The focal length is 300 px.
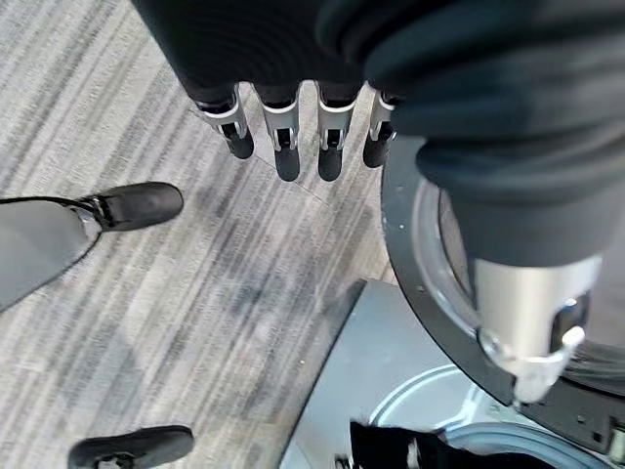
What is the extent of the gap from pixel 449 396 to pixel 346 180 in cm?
41.9

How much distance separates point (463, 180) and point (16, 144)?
57.6cm

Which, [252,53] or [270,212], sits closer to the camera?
[252,53]

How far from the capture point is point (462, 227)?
0.08 m

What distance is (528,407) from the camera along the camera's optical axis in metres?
0.32

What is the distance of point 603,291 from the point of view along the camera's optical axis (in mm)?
244

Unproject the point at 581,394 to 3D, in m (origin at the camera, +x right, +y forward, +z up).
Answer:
(0.239, 0.277, -0.129)

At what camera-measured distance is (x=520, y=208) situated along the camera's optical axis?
0.201 feet

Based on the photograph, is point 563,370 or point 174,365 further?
point 174,365

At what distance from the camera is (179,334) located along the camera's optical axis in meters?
0.53

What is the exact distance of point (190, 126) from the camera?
490 mm

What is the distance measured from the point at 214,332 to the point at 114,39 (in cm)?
47.9

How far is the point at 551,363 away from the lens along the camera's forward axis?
8.6 cm

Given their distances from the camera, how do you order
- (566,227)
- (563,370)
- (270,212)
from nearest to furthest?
(566,227), (563,370), (270,212)

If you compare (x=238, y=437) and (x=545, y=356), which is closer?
(x=545, y=356)

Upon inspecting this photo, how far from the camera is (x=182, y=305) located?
0.52m

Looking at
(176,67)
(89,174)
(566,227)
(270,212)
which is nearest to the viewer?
(566,227)

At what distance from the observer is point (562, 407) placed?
293mm

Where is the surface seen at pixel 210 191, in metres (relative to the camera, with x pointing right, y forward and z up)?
(-0.184, 0.517, 0.104)

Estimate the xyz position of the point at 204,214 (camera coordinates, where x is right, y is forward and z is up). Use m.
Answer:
(-0.195, 0.519, 0.065)

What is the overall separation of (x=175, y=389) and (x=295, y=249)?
0.33 meters

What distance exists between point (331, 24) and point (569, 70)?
0.136ft

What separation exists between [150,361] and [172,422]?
12.4cm
